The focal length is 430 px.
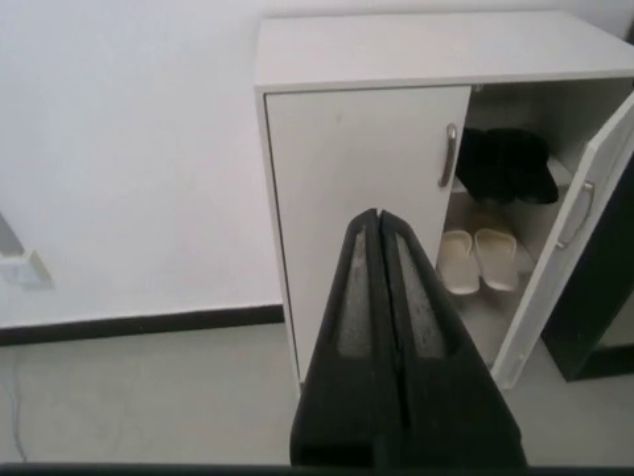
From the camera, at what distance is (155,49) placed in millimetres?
708

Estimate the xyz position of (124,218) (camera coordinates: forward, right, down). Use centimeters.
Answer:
(91.4, -39.1, -3.9)

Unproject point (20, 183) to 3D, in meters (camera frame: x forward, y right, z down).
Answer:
(0.846, -0.553, -0.103)

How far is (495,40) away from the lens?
22.40 inches

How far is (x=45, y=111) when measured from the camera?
2.495ft

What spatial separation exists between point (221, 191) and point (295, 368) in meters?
0.377

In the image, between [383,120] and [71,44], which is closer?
[383,120]

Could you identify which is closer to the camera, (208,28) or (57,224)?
(208,28)

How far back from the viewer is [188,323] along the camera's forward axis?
3.710ft

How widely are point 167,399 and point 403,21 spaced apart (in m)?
0.927

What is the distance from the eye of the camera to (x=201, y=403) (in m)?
1.013

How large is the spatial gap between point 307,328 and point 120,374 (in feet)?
1.927

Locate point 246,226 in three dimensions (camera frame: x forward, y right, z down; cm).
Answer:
(95.3, -15.0, -2.5)

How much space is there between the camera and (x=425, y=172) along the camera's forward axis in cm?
55.8

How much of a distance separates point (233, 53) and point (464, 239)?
537mm

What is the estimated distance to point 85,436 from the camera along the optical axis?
97.3 cm

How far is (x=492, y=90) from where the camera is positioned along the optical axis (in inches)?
31.15

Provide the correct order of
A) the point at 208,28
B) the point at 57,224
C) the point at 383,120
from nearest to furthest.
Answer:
the point at 383,120
the point at 208,28
the point at 57,224

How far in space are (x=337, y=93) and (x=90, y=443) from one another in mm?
931

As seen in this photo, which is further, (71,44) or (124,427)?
(124,427)

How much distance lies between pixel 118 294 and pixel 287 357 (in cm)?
43.1

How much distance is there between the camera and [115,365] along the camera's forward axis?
1088mm

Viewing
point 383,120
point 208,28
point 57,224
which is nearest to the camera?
point 383,120
